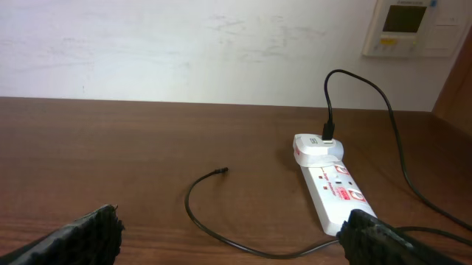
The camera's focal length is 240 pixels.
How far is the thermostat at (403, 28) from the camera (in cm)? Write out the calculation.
True size ≈ 13.7 cm
Opposite edges: (369, 28), (431, 28)
Size in the image = 431 − 369 = 62 px
Depth = focal length × true size / size in the image = 240 × 13.7 / 62 = 53.0 cm
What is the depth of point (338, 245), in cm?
27.8
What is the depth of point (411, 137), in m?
0.515
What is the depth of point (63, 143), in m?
0.435
